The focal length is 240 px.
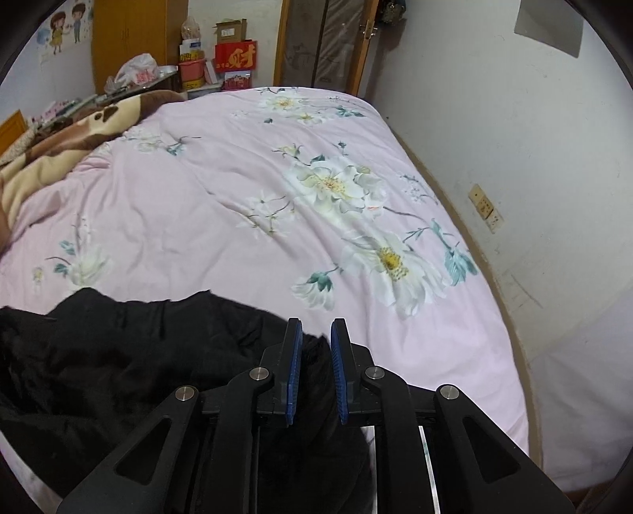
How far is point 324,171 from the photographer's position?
47.1cm

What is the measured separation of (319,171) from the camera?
0.473 meters

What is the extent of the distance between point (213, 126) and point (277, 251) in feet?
1.688

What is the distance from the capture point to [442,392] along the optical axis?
63 millimetres

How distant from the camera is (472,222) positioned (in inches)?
41.20

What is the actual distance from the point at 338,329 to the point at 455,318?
265 mm

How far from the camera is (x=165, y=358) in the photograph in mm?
200

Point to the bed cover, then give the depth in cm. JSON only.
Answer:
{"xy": [237, 178], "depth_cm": 45.6}

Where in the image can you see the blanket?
[48,150]

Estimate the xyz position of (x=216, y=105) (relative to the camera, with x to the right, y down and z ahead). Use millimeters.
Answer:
(-368, -601, 709)

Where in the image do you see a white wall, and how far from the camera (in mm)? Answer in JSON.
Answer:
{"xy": [514, 198], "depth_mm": 757}

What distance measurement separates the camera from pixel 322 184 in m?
0.444

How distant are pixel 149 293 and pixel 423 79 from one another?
1.918 metres

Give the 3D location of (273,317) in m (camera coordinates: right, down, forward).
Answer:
(-0.049, 0.060, 0.283)

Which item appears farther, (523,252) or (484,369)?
(523,252)

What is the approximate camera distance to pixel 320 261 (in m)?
0.365

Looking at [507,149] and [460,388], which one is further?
[507,149]

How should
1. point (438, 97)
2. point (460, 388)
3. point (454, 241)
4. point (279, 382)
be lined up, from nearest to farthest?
point (279, 382) → point (460, 388) → point (454, 241) → point (438, 97)

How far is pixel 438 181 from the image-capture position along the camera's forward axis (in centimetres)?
128.5

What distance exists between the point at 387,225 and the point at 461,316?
182 millimetres
